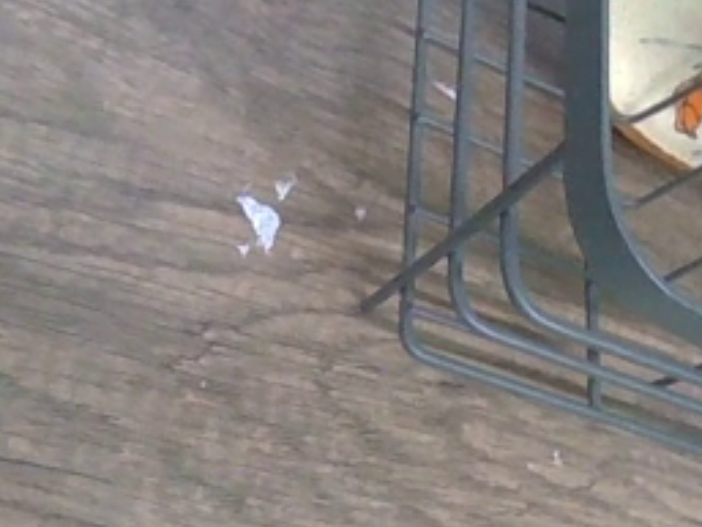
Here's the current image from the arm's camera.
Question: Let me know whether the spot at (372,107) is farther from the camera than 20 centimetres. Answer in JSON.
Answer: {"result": true}

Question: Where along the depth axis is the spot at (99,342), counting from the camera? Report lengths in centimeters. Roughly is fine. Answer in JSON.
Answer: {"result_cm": 26}

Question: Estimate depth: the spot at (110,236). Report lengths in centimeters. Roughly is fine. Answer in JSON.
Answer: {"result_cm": 27}

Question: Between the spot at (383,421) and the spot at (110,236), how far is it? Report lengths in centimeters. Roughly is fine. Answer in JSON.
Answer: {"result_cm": 9}

